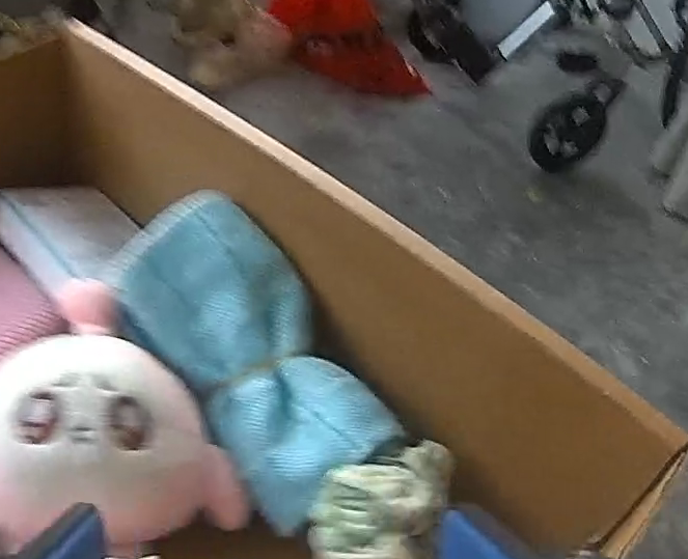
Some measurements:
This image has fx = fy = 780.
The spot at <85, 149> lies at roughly 0.41 meters from the camera.
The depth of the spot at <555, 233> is 1.26 meters.
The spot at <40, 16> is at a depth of 1.39 meters.
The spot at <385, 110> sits 1.43 meters from the camera.
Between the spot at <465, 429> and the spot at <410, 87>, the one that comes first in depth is the spot at <465, 429>.
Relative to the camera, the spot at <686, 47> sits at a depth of 1.37 meters.
